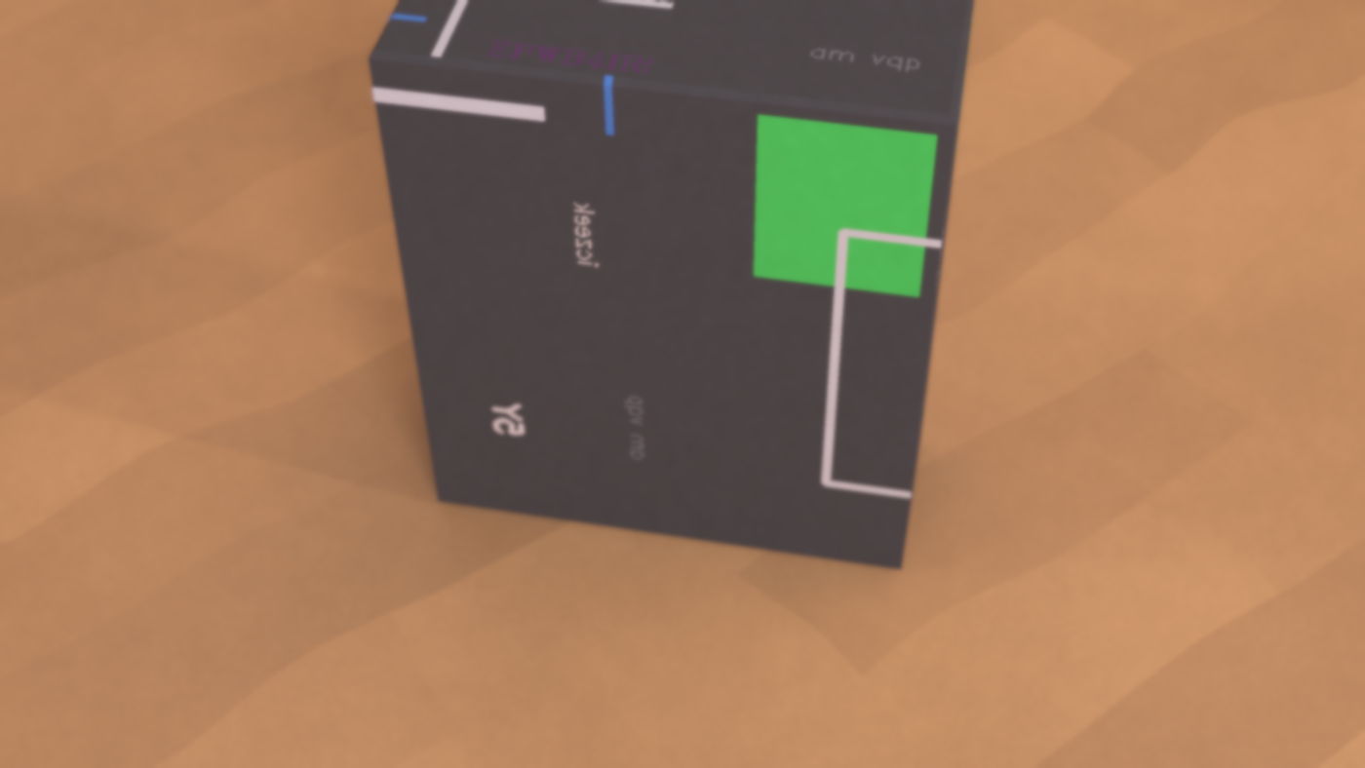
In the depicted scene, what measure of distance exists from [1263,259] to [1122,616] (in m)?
0.081

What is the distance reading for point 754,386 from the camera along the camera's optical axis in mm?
243

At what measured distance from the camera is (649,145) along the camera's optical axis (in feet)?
0.716

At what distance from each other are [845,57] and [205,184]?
0.150 meters

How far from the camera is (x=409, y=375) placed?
11.53 inches

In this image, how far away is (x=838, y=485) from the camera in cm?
25.4

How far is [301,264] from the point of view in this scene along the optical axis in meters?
0.311

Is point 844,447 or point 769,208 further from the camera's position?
point 844,447

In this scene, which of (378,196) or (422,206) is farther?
(378,196)

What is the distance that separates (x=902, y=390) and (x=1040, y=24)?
0.142m

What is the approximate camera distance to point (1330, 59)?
0.348 metres

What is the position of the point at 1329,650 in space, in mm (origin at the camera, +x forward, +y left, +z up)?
(255, -88, -36)

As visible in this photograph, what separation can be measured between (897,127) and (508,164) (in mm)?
47

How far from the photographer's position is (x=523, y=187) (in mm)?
227

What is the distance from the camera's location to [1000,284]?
0.306 m

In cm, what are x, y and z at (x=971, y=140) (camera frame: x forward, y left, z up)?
(33.2, -5.1, 4.3)

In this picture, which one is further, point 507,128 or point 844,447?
point 844,447
